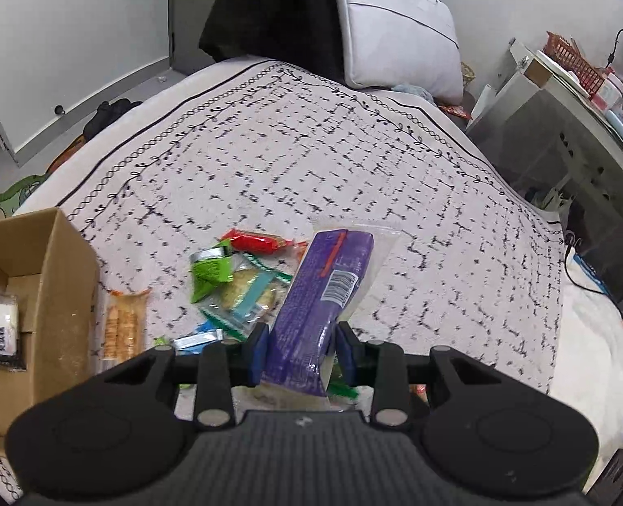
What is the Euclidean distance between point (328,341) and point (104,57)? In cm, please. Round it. About 145cm.
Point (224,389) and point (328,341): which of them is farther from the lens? Point (328,341).
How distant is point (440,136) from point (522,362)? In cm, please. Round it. About 36cm.
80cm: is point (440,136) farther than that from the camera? No.
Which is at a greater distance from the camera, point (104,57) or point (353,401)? Point (104,57).
